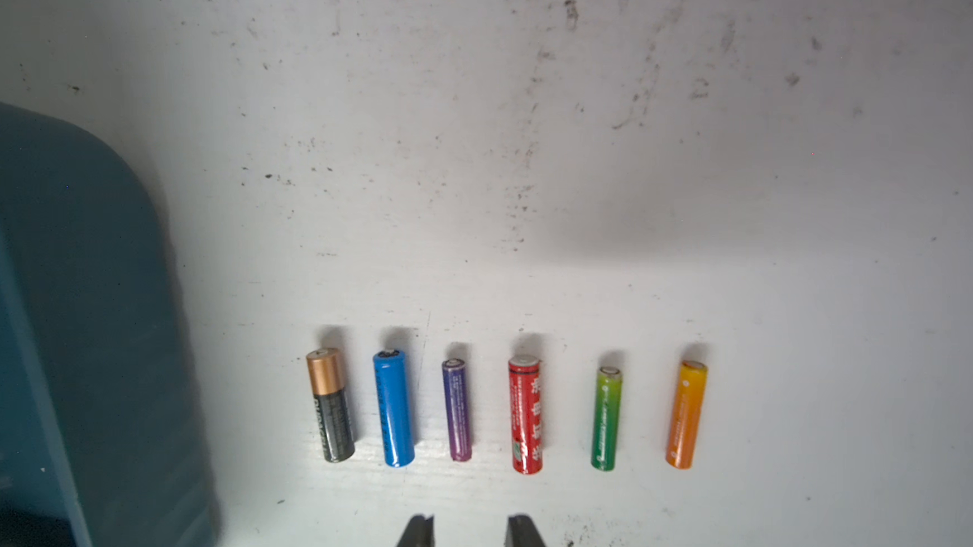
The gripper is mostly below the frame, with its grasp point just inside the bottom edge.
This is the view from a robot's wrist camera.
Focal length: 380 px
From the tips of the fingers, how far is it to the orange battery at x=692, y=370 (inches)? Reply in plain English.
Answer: From the end effector fingertips to the orange battery at x=692, y=370 it is 4.5 inches.
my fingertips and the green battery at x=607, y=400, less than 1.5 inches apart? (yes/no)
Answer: No.
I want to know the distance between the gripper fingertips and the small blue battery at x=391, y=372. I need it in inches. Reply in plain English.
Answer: From the end effector fingertips to the small blue battery at x=391, y=372 it is 3.0 inches.
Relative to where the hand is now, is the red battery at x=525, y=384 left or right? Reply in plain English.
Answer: To center on the red battery at x=525, y=384, the arm must translate right.
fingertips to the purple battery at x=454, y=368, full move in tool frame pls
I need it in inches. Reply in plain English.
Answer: Reaching the purple battery at x=454, y=368 means the fingers travel 0.1 inches to the left, 0.0 inches up and 2.9 inches forward.
